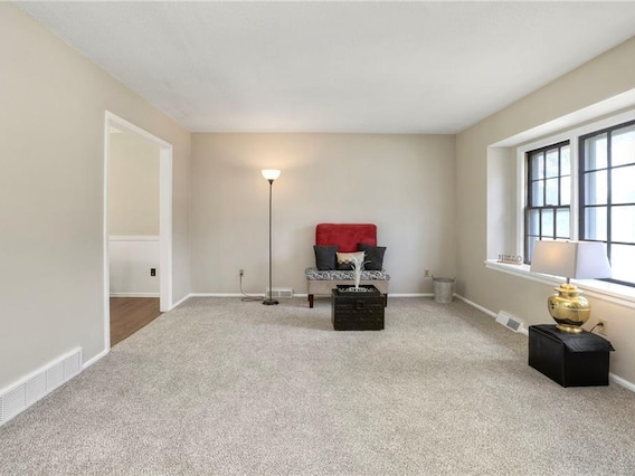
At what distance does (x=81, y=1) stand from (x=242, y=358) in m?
2.63

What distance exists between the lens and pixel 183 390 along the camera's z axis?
89.2 inches

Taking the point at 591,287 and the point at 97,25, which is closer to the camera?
the point at 97,25

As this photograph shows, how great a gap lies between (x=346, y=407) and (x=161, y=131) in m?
3.65

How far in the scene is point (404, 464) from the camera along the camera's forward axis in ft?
5.16

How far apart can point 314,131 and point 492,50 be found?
110 inches

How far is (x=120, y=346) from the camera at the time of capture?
307cm

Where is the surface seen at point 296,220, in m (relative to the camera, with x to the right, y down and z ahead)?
(-0.31, -0.26, 5.10)

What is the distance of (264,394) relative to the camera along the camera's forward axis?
87.0 inches

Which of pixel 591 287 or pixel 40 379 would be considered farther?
pixel 591 287

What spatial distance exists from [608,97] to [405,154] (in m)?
2.77

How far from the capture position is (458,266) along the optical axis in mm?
5071

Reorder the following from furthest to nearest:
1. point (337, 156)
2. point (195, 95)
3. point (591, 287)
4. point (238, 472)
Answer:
point (337, 156) > point (195, 95) > point (591, 287) > point (238, 472)

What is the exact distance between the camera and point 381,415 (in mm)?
1974

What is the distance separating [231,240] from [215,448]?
365 centimetres

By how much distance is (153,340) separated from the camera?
10.6ft

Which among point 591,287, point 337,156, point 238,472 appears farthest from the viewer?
point 337,156

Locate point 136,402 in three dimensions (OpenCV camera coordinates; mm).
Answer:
(-1121, 1024, 2109)

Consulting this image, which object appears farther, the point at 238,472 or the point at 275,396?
the point at 275,396

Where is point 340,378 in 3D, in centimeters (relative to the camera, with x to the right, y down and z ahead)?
(17, 101, 245)

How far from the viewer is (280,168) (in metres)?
5.11

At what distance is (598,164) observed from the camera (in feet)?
9.83

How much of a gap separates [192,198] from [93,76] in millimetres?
2467
